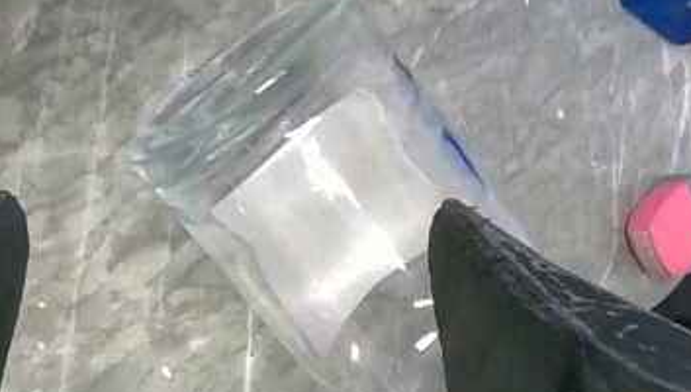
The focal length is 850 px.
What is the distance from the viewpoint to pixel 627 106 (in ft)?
1.676

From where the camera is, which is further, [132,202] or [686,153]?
[686,153]

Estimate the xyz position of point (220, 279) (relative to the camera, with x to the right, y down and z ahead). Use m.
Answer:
(-0.053, 0.035, 0.357)

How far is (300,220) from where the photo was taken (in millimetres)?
298

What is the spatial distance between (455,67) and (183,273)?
18.0 centimetres

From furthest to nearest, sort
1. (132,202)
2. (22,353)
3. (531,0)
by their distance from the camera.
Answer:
(531,0) > (132,202) > (22,353)

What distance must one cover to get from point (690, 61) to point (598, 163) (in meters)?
0.113

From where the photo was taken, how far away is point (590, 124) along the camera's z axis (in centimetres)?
49.2

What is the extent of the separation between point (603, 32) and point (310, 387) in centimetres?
27.4

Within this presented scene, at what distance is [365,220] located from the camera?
0.301 m

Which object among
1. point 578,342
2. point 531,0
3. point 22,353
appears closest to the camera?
point 578,342

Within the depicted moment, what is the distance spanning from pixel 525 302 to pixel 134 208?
0.845 feet

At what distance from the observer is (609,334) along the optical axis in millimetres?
92

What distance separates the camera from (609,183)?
498 millimetres

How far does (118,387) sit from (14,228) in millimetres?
208

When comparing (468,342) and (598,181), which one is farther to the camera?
(598,181)

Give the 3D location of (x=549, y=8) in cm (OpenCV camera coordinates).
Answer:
(11.3, -10.5, 47.9)

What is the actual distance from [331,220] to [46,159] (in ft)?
0.373

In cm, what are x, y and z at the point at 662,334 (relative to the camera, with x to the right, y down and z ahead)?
(3.3, 1.4, 9.4)

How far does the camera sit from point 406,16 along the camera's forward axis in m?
0.420

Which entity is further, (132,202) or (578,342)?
(132,202)

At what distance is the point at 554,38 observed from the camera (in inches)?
18.90

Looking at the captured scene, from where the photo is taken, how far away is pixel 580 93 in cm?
48.9
